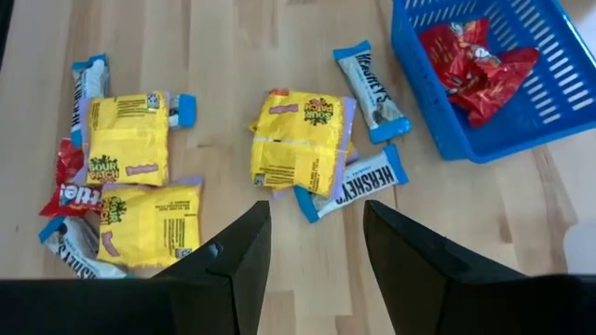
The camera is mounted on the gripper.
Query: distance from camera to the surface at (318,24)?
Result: About 29.3 cm.
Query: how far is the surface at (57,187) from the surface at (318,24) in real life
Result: roughly 26.7 cm
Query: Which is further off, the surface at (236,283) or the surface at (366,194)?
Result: Looks like the surface at (366,194).
